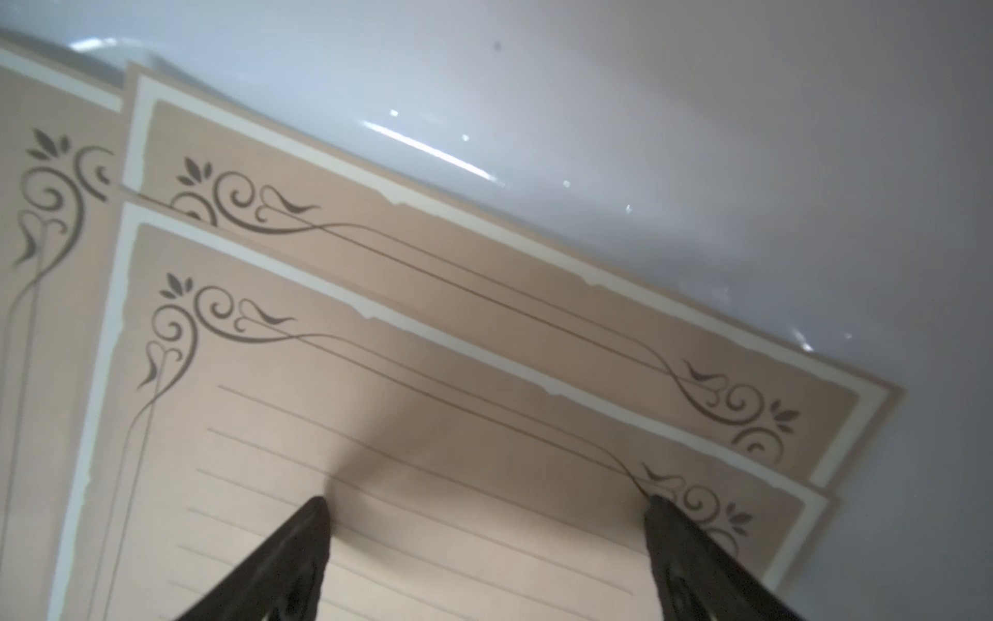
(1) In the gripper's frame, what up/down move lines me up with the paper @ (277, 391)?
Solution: Up 1.2 in.
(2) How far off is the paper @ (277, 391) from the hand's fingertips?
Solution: Roughly 2.5 in.
